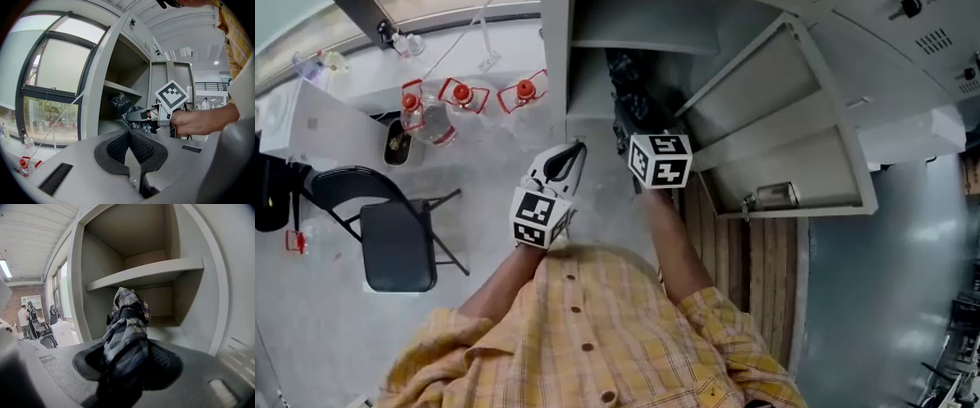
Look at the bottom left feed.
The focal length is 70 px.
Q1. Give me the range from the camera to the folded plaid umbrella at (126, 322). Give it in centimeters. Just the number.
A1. 9.7

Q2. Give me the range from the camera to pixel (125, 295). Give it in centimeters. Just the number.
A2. 12.7

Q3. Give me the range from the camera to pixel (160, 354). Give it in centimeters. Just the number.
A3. 6.4

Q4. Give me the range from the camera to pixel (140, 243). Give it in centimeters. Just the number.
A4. 30.5

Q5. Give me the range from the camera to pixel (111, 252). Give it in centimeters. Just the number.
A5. 31.7

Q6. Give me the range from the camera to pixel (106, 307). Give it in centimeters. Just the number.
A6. 27.1

